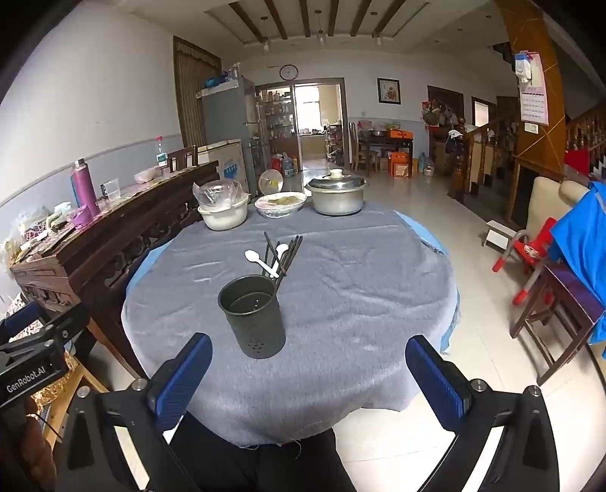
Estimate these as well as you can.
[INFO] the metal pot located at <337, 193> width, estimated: 18.8 centimetres
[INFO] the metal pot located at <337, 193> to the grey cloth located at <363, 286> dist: 37.1 centimetres
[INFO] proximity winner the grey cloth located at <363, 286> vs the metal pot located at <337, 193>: the grey cloth
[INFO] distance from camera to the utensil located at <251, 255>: 57.7 centimetres
